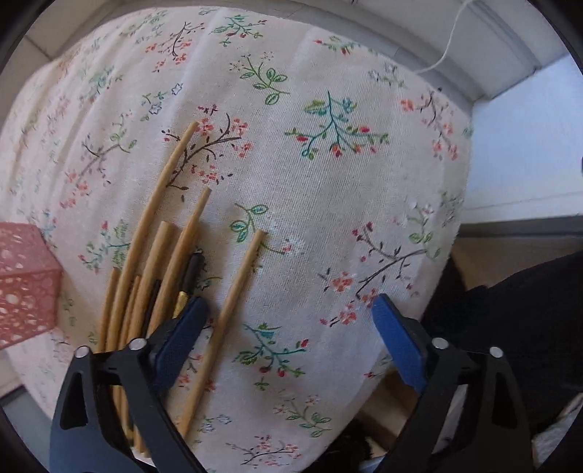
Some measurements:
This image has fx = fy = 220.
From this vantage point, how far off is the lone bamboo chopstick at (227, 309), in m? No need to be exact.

0.11 m, roughly.

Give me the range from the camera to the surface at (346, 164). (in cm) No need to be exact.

Roughly 11 cm from the viewpoint.

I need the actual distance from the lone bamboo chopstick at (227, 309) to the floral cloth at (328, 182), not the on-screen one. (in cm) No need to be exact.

About 8 cm apart.

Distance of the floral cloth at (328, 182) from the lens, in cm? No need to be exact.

I'd estimate 11 cm.

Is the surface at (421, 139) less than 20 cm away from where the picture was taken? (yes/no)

yes

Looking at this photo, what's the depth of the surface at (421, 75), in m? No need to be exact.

It's 0.12 m away.

